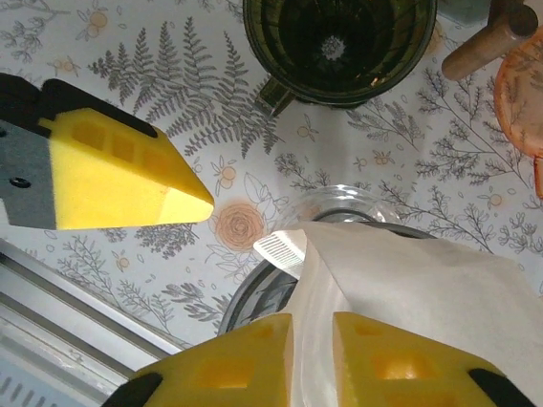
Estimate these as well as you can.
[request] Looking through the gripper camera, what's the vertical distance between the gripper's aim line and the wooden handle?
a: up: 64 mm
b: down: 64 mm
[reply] a: up: 64 mm
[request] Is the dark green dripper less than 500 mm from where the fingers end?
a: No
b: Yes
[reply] b: Yes
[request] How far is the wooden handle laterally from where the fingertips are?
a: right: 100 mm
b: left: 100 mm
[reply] a: right: 100 mm
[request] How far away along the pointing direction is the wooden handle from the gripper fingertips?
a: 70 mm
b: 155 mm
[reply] b: 155 mm
